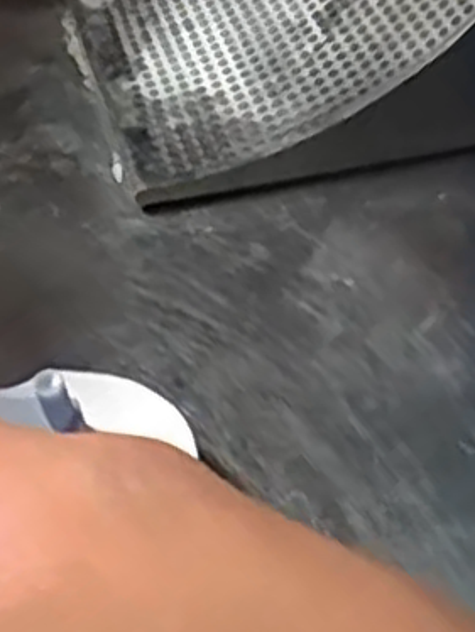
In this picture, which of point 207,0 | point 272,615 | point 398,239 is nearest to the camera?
point 272,615

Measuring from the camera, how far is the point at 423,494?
18.0cm

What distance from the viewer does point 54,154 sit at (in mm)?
243

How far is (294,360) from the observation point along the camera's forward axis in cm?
20.0

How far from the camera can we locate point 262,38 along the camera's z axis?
0.814 feet

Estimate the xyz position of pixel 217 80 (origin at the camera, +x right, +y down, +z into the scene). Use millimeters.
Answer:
(-4, -53, 244)

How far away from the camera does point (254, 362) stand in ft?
0.66

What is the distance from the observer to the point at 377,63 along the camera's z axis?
22.8cm

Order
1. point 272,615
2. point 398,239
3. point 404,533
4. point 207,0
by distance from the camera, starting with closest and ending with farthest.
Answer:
point 272,615 < point 404,533 < point 398,239 < point 207,0

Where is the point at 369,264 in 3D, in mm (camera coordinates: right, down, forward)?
(27, -11, 218)

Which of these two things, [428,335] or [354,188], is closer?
[428,335]

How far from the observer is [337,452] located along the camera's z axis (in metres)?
0.19

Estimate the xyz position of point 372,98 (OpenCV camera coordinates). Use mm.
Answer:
(28, -46, 223)

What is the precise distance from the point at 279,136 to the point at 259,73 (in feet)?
0.07

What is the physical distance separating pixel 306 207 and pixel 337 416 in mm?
57

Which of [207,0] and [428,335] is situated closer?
[428,335]

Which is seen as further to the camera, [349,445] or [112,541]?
[349,445]

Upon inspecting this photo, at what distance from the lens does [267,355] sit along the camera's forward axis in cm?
20.1

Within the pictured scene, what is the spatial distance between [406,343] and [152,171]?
0.07 meters

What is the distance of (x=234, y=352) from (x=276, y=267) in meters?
0.03

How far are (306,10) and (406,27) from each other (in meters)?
0.03

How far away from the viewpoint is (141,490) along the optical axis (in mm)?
115

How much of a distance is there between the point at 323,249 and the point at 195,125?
4.2 centimetres
